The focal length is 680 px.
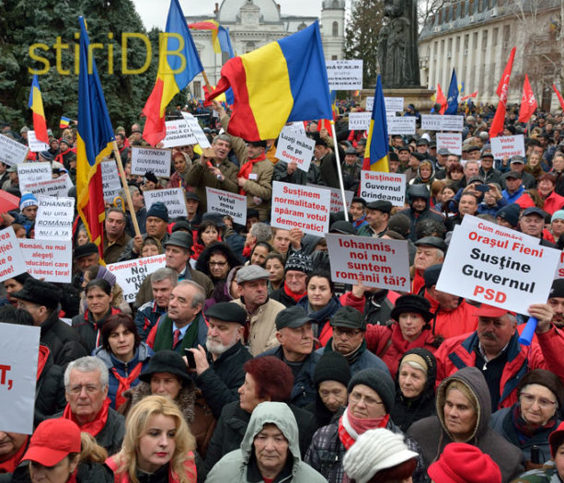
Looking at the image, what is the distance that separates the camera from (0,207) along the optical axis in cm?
712

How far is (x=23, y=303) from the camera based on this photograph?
4.82 m

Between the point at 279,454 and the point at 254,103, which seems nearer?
the point at 279,454

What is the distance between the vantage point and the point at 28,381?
10.7ft

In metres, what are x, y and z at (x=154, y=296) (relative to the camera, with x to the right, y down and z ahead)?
(-1.07, 0.46, 5.63)

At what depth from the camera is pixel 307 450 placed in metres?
3.49

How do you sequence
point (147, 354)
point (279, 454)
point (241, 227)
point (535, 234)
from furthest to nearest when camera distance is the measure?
1. point (241, 227)
2. point (535, 234)
3. point (147, 354)
4. point (279, 454)

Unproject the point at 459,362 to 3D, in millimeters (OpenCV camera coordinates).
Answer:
(1056, 722, 4027)

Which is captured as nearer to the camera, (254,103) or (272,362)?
(272,362)

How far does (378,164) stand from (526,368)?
210 inches

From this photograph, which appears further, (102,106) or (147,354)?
(102,106)

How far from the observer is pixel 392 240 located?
4.87 m

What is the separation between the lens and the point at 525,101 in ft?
54.8

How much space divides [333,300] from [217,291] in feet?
4.38

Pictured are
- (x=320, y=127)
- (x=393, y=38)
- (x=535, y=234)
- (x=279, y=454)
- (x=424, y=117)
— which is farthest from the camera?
(x=393, y=38)

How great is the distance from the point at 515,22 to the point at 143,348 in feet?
187

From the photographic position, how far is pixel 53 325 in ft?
15.8

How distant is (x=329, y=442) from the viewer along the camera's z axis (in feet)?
11.1

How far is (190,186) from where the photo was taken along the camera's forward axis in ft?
29.1

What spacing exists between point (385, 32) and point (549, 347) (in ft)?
59.3

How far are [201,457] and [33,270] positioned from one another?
127 inches

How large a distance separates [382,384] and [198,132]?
24.1 feet

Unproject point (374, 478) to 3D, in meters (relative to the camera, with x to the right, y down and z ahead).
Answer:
(0.35, 0.89, 2.53)
